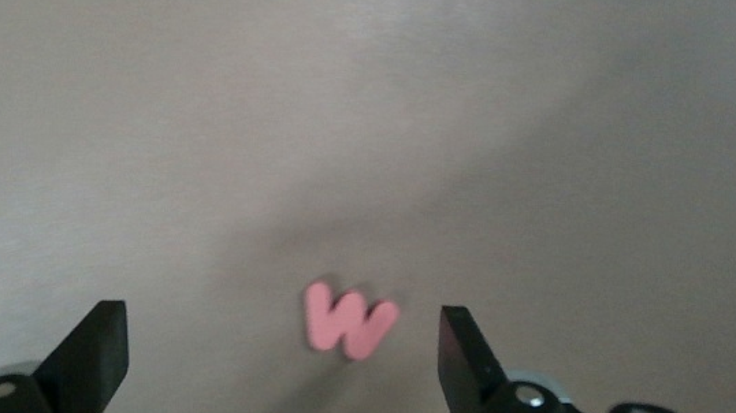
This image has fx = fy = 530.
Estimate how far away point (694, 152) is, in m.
0.220
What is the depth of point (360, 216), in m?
0.212
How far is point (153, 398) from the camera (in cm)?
20.5
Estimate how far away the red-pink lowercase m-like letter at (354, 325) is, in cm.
20.3
